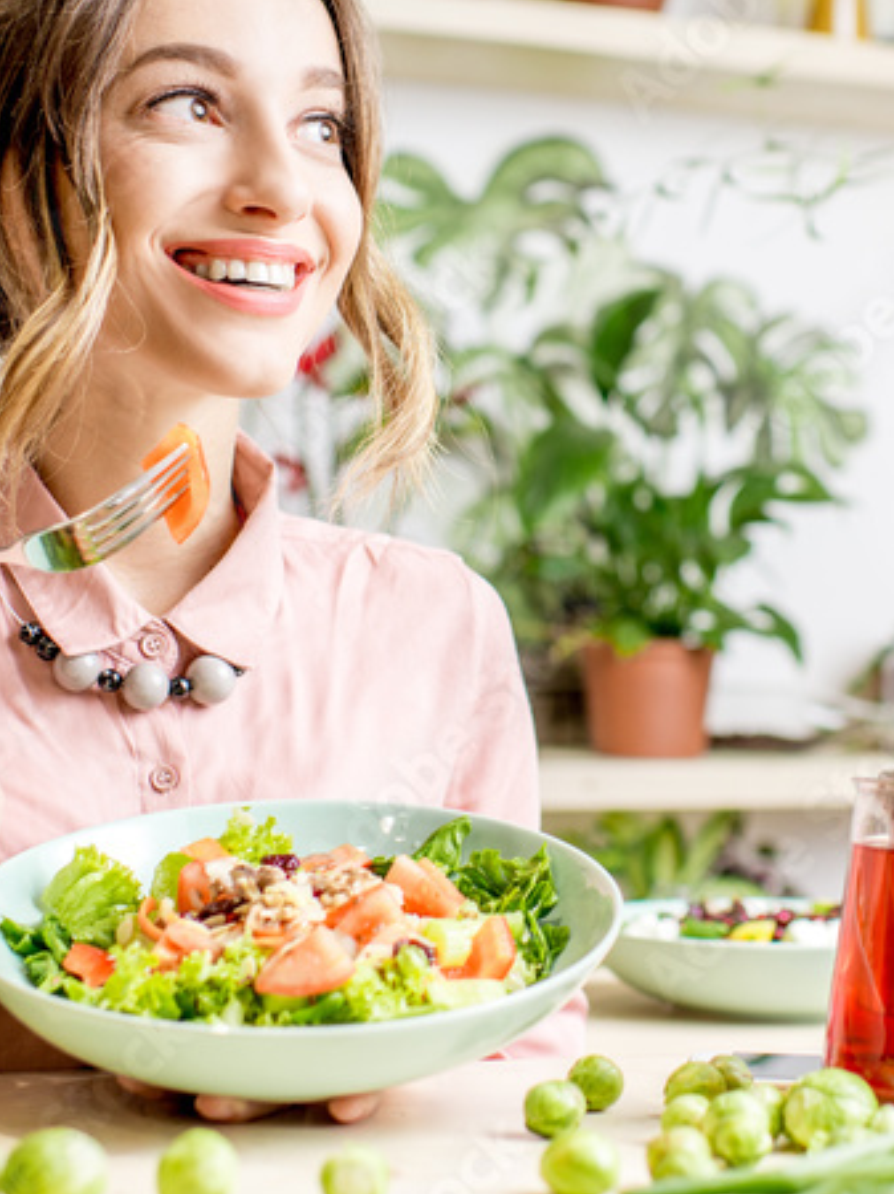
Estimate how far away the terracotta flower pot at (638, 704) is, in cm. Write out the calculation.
Endpoints: (579, 654), (713, 654)
Real span ≈ 17.1 cm
Apparent span = 713 - 579 = 134 px
Focal length ≈ 2100 px
Depth = focal length × real span / apparent span = 2100 × 17.1 / 134 = 268.0 cm
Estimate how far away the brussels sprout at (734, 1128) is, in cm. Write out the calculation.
Endpoints: (738, 1090), (738, 1167)
Real span ≈ 3.0 cm
Apparent span = 1167 - 1090 = 77 px
Depth = focal length × real span / apparent span = 2100 × 3.0 / 77 = 81.8 cm
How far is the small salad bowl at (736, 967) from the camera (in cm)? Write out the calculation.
Endpoints: (611, 949), (831, 973)
Real span ≈ 14.1 cm
Apparent span = √((831 - 611)² + (973 - 949)²) = 221 px
Depth = focal length × real span / apparent span = 2100 × 14.1 / 221 = 134.0 cm
